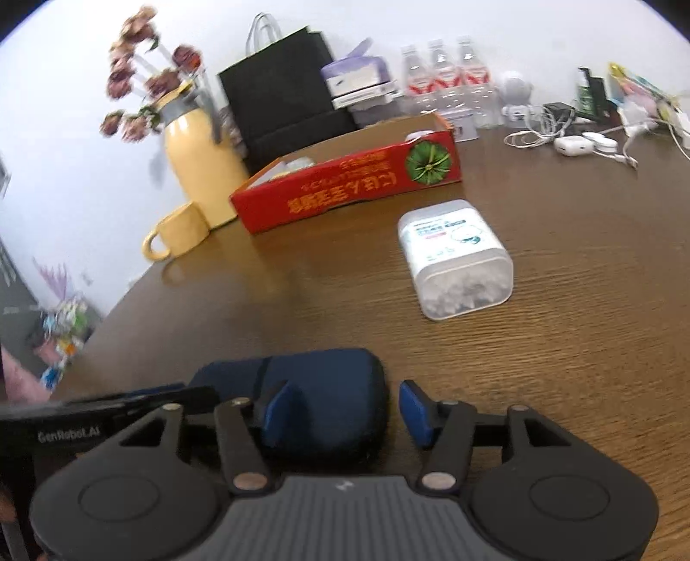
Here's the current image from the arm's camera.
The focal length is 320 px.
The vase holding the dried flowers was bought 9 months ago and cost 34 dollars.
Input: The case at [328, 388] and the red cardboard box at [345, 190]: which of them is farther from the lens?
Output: The more distant is the red cardboard box.
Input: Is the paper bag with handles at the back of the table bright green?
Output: No, it's black
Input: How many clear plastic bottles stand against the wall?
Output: Three
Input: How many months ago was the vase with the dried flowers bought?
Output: The vase was bought 9 months ago.
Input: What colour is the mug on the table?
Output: Yellow
